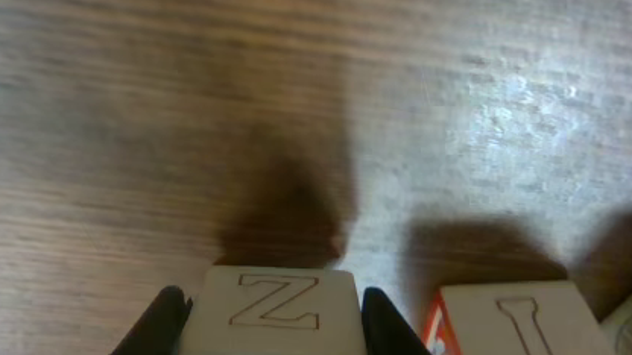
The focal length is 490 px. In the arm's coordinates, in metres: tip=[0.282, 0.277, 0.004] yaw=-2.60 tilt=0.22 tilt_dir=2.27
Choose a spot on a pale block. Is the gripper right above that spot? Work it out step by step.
Pale block: at (272, 346)
Where the gripper would land: (268, 261)
Offset right in the picture ≈ 0.000 m
Offset up in the picture ≈ 0.010 m (measured parallel to the ground, though from here the point appears below the landing spot)
Picture right, in the arm's axes = (cos(yaw), sin(yaw)) = (cos(-2.60), sin(-2.60)) = (-0.857, -0.516)
Picture up, in the arm's axes = (-sin(yaw), cos(yaw)) = (0.516, -0.857)
Move = offset right × picture right + offset up × picture up = 0.000 × (-0.857, -0.516) + 0.010 × (0.516, -0.857) = (0.005, -0.009) m
New position = tip + move = (0.282, 0.277) + (0.005, -0.009) = (0.287, 0.268) m
Distance to move = √(0.005² + (-0.009)²) = 0.010 m
Lined up (within 0.02 m)? 0.010 < 0.02, so yes
